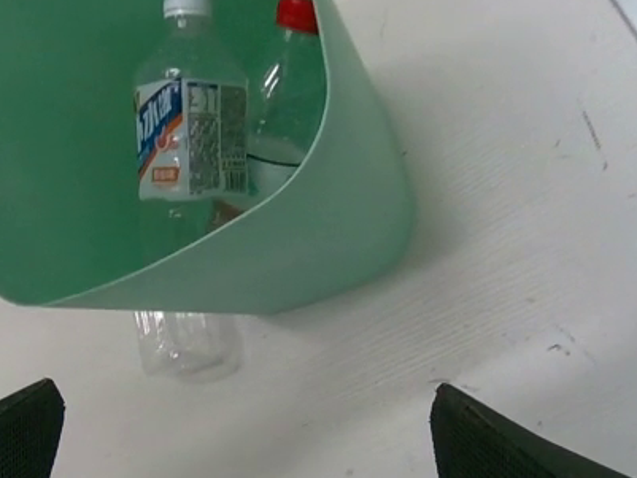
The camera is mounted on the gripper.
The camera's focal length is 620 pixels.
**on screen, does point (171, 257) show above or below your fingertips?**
above

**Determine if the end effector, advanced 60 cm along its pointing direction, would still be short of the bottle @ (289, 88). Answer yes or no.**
no

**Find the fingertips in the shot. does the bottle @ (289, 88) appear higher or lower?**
higher

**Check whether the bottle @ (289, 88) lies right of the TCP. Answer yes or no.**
yes

